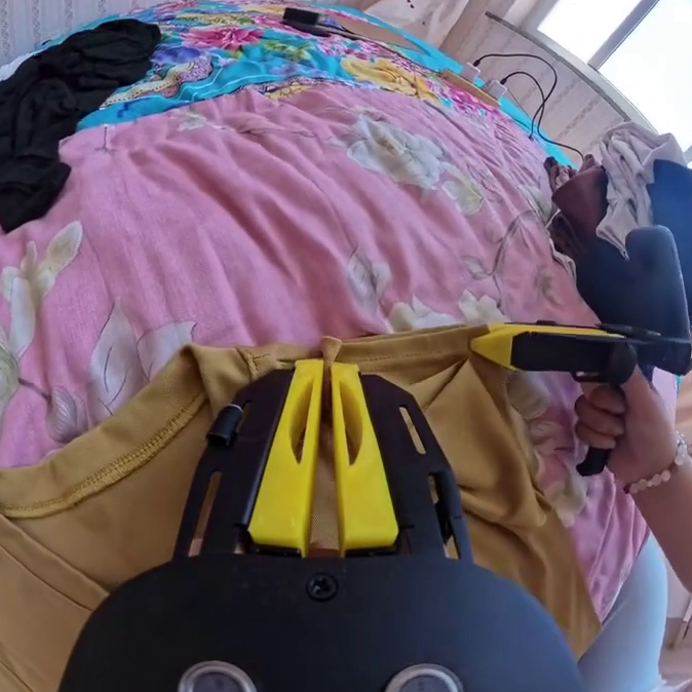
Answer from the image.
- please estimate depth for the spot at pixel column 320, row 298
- 0.212m.
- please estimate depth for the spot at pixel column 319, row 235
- 0.219m.
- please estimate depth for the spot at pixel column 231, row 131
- 0.244m.
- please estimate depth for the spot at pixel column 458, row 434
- 0.208m.
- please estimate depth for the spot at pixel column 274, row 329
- 0.194m.
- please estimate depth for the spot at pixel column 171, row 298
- 0.167m.
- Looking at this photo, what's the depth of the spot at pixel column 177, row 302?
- 0.167m.
